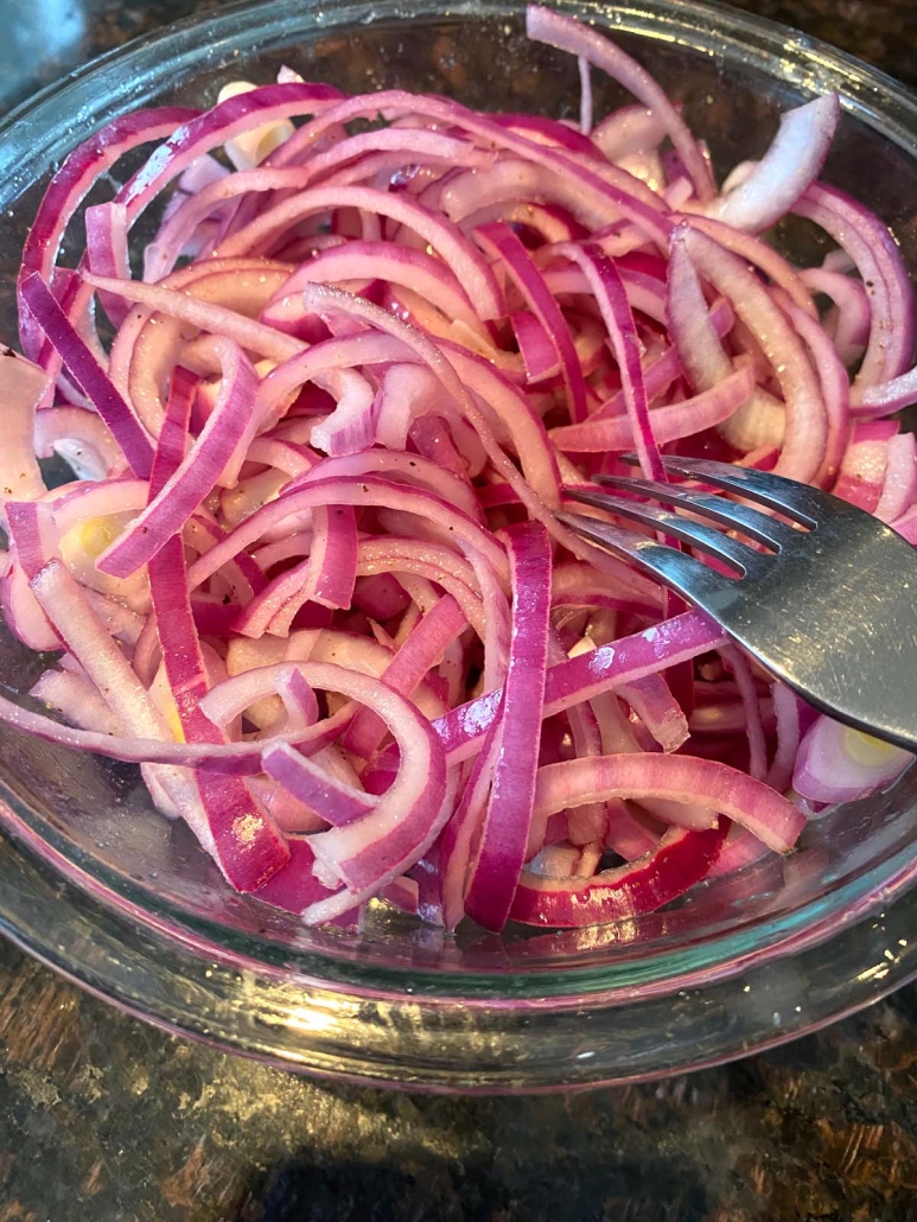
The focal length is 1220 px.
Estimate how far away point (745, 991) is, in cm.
18.7
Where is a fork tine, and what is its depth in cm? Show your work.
Position in the image: (758, 487)
Edge pixels: (626, 454), (836, 511)
Apparent span = √((836 − 626)² + (511 − 454)²) = 218 px
Real span ≈ 3.7 cm
Distance from the camera = focal length × real span / apparent span = 1220 × 3.7 / 218 = 20.7 cm
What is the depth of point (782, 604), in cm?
18.4
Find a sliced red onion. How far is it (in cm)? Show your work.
Position in the image: (516, 732)
Edge pixels: (494, 930), (539, 527)
Apparent span = √((539 − 494)² + (930 − 527)²) = 406 px
Real span ≈ 6.4 cm
Distance from the camera = focal length × real span / apparent span = 1220 × 6.4 / 406 = 19.2 cm
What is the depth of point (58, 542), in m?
0.210
